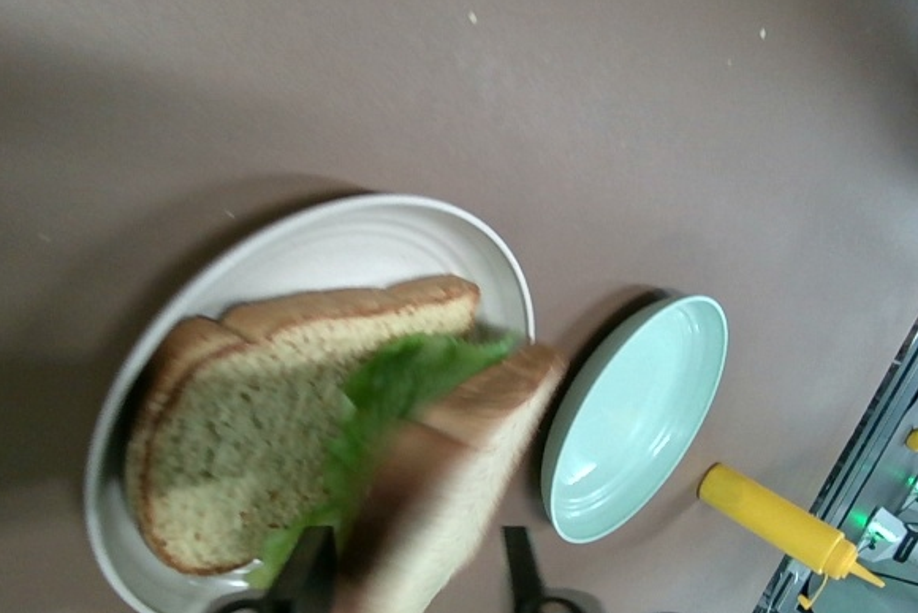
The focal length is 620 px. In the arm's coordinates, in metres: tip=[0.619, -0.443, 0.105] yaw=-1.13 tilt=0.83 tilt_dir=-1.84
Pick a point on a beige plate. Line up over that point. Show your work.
Beige plate: pixel (339, 247)
Where the gripper would land: (416, 558)
Error right in the picture ≈ 0.042 m (as if seen from straight overhead; perspective puts the point's pixel left of the landing spot)
Error up in the picture ≈ 0.041 m
Picture right, in the arm's axes = (cos(yaw), sin(yaw)) = (cos(-1.13), sin(-1.13)) = (0.427, -0.904)
Picture up, in the arm's axes = (-sin(yaw), cos(yaw)) = (0.904, 0.427)
Move = error right * picture right + error up * picture up = 0.042 * (0.427, -0.904) + 0.041 * (0.904, 0.427) = (0.055, -0.020) m
Target = tip + move = (0.619, -0.443) + (0.055, -0.020) = (0.674, -0.463) m
Distance to move = sqrt(0.055^2 + (-0.020)^2) = 0.059 m
Lined up before the move (within 0.02 m)? 0.059 >= 0.02, so no
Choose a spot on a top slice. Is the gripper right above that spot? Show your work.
Top slice: pixel (450, 477)
Where the gripper would land: (416, 558)
Error right in the picture ≈ 0.009 m
Error up in the picture ≈ 0.030 m
Picture right, in the arm's axes = (cos(yaw), sin(yaw)) = (cos(-1.13), sin(-1.13)) = (0.427, -0.904)
Picture up, in the arm's axes = (-sin(yaw), cos(yaw)) = (0.904, 0.427)
Move = error right * picture right + error up * picture up = 0.009 * (0.427, -0.904) + 0.030 * (0.904, 0.427) = (0.031, 0.005) m
Target = tip + move = (0.619, -0.443) + (0.031, 0.005) = (0.650, -0.438) m
Distance to move = sqrt(0.031^2 + 0.005^2) = 0.031 m
Lined up (within 0.02 m)? 0.031 >= 0.02, so no
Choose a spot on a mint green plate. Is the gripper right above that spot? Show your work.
Mint green plate: pixel (632, 415)
Where the gripper would land: (416, 558)
Error right in the picture ≈ 0.268 m
Error up in the picture ≈ -0.176 m (as if seen from straight overhead; perspective puts the point's pixel above the landing spot)
Picture right, in the arm's axes = (cos(yaw), sin(yaw)) = (cos(-1.13), sin(-1.13)) = (0.427, -0.904)
Picture up, in the arm's axes = (-sin(yaw), cos(yaw)) = (0.904, 0.427)
Move = error right * picture right + error up * picture up = 0.268 * (0.427, -0.904) + (-0.176) * (0.904, 0.427) = (-0.045, -0.317) m
Target = tip + move = (0.619, -0.443) + (-0.045, -0.317) = (0.574, -0.760) m
Distance to move = sqrt((-0.045)^2 + (-0.317)^2) = 0.320 m
Lined up (within 0.02 m)? 0.320 >= 0.02, so no
